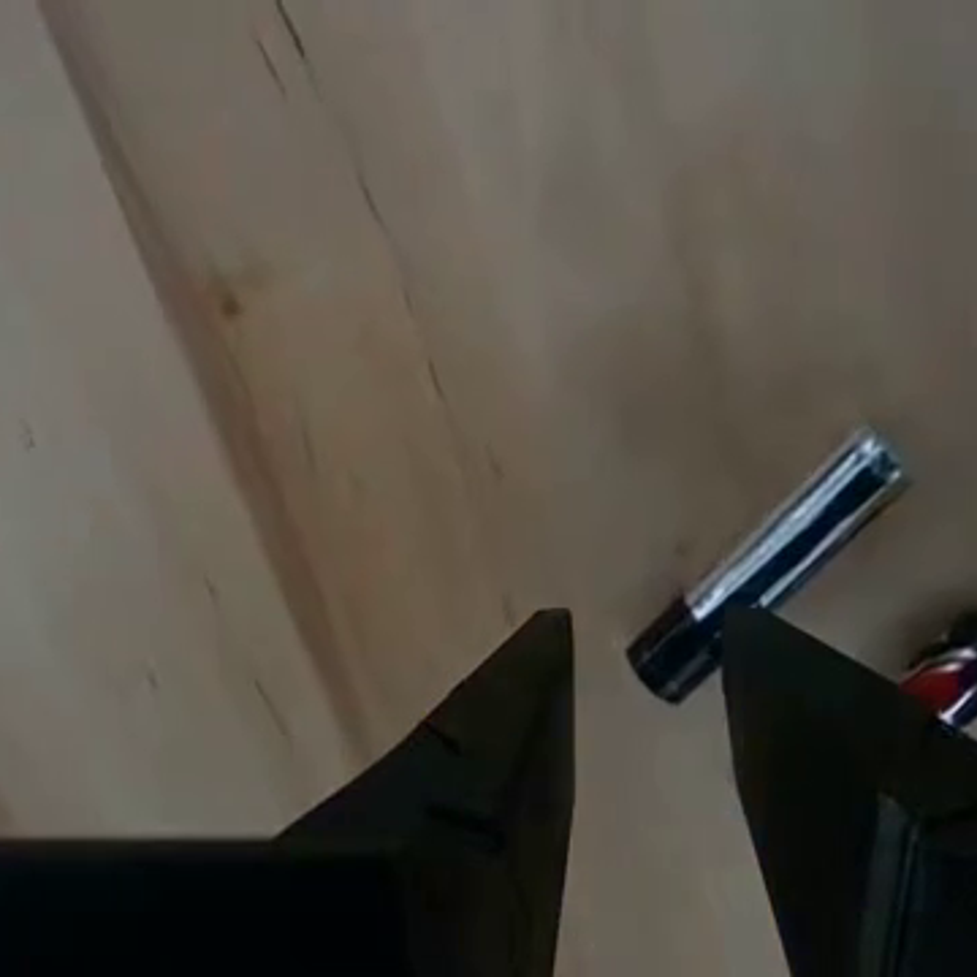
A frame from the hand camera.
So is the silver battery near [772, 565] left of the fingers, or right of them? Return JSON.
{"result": "right"}
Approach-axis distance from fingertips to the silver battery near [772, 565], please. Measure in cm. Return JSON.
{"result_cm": 0.8}
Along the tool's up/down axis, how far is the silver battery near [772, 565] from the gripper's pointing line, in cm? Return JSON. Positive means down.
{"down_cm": -0.8}
